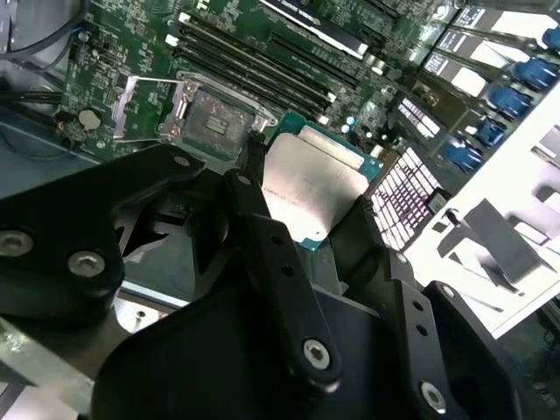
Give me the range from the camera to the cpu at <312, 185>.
Approximately 14.3 centimetres.
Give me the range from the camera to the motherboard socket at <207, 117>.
Approximately 33.6 centimetres.
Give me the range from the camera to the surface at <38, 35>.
Approximately 31.3 centimetres.
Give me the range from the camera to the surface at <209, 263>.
Approximately 10.2 centimetres.
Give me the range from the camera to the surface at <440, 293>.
Approximately 10.7 centimetres.
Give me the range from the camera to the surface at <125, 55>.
Approximately 30.9 centimetres.
